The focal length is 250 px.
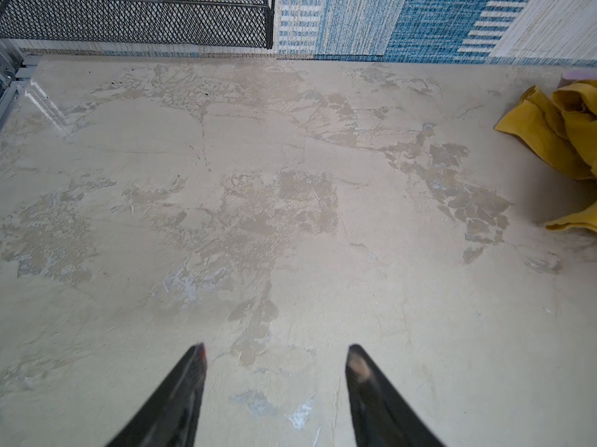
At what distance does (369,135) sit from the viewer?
37.0 centimetres

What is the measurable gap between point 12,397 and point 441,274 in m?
0.42

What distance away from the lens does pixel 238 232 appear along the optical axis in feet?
0.92

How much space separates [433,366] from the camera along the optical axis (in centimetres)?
25.5

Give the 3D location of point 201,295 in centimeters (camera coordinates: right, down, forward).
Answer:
(-9.9, 6.8, 24.7)

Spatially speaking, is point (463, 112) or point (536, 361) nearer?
point (536, 361)

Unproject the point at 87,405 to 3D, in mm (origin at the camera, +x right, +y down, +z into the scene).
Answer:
(-176, 143, 198)

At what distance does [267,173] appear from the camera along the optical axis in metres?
0.32

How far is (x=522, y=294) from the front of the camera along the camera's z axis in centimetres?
30.0

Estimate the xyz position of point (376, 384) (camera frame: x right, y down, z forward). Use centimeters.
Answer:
(2.2, 4.3, 7.4)

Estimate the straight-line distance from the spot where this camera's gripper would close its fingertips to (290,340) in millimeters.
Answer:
158

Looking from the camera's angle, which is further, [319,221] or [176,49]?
[176,49]

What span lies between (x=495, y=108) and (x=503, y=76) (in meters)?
0.09

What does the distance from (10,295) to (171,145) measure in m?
0.22

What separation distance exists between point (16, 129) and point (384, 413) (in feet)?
1.57

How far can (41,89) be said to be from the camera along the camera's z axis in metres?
0.32

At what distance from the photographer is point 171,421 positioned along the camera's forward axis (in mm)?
64

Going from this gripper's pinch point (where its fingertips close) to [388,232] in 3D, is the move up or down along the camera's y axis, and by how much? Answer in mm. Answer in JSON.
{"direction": "up", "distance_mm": 39}

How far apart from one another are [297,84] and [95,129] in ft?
0.97

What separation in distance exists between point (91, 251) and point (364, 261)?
0.29 meters

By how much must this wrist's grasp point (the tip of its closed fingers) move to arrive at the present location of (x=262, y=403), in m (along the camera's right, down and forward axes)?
(-0.023, 0.098, 0.124)

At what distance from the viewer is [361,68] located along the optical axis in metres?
0.43

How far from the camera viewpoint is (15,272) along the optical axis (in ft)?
0.75

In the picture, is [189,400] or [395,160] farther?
[395,160]

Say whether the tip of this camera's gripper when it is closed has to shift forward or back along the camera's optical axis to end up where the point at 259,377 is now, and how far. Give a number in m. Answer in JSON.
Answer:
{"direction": "forward", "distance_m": 0.132}

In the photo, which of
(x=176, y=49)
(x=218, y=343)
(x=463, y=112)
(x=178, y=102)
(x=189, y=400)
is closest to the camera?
(x=189, y=400)

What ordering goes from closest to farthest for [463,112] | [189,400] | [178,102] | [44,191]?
[189,400] < [44,191] < [178,102] < [463,112]
